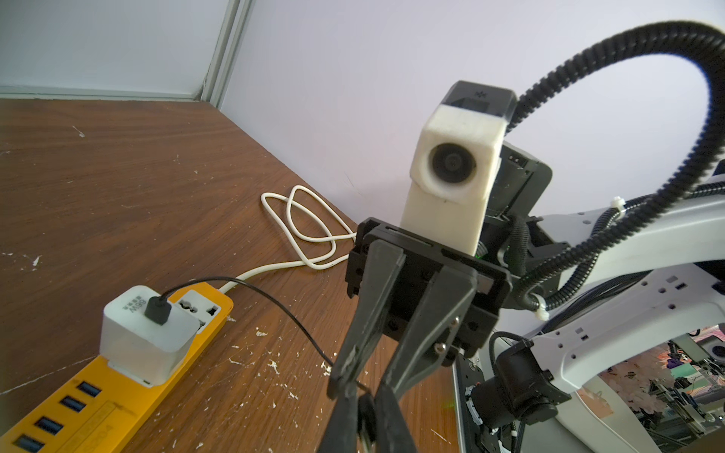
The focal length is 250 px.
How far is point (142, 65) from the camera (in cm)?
42.9
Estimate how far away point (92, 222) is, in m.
0.264
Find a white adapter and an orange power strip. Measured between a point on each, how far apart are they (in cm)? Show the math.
White adapter: pixel (144, 348), depth ≈ 16.5 cm
Orange power strip: pixel (89, 419), depth ≈ 15.9 cm
Gap across the image ≈ 5.0 cm
Depth gap = 16.5 - 15.9 = 0.6 cm
Total distance = √(gap across the image² + depth gap²) = √(5.0² + 0.6²) = 5.0 cm
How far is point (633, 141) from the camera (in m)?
0.452
